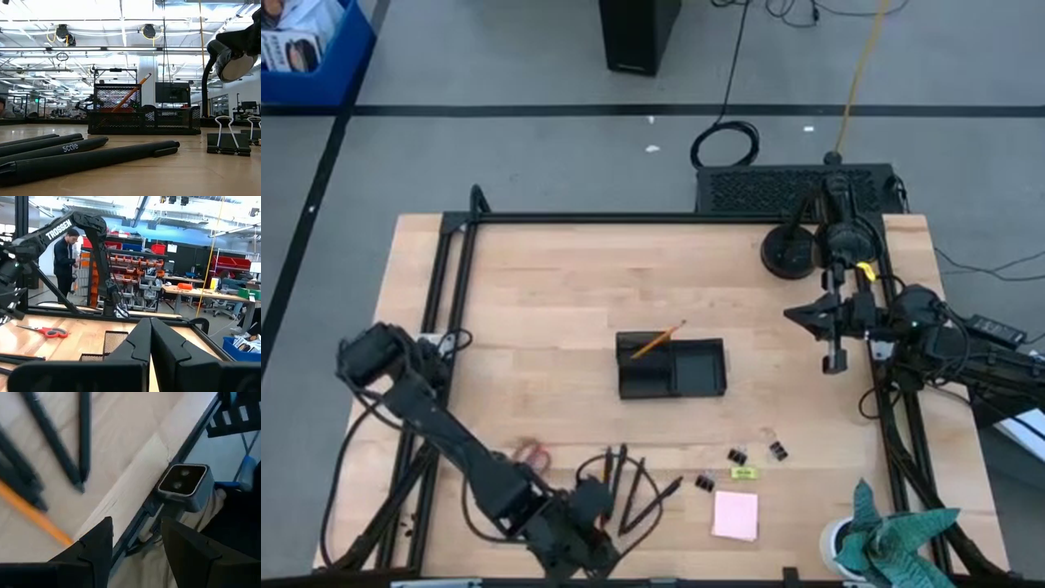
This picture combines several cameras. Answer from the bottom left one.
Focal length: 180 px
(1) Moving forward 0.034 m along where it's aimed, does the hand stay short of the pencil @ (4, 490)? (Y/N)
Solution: N.
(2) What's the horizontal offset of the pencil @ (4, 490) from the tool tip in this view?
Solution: 88 mm left.
